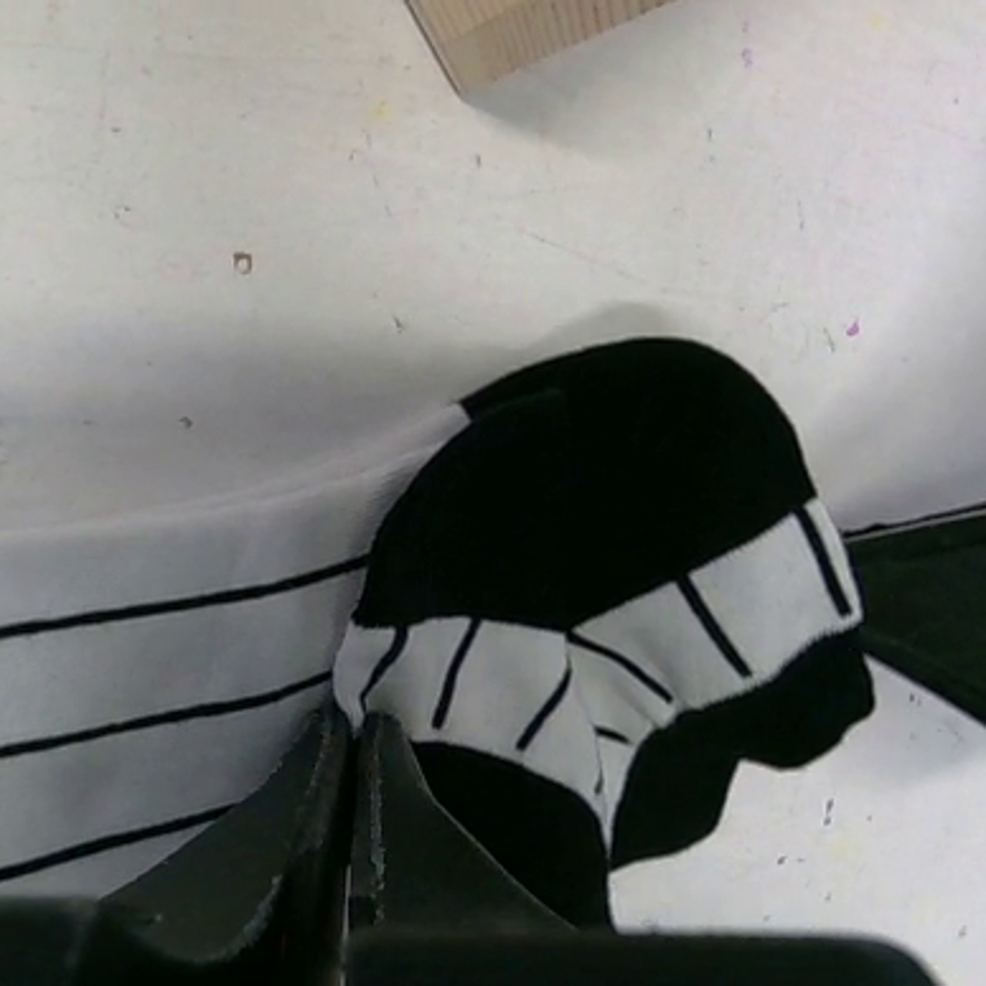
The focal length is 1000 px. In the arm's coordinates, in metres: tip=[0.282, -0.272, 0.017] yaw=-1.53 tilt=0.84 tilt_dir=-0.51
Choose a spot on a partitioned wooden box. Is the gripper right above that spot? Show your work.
Partitioned wooden box: at (484, 39)
Spot straight below the gripper: (333, 719)
Offset right in the picture ≈ 0.014 m
Offset up in the picture ≈ 0.097 m
Picture right, in the arm's axes = (cos(yaw), sin(yaw)) = (cos(-1.53), sin(-1.53)) = (0.041, -0.999)
Picture up, in the arm's axes = (-sin(yaw), cos(yaw)) = (0.999, 0.041)
Move = offset right · picture right + offset up · picture up = 0.014 · (0.041, -0.999) + 0.097 · (0.999, 0.041) = (0.097, -0.010) m
Goal = tip + move = (0.282, -0.272) + (0.097, -0.010) = (0.379, -0.282) m
Length of the move = √(0.097² + (-0.010)²) = 0.098 m
Lined up (within 0.02 m)? 0.098 ≥ 0.02, so no
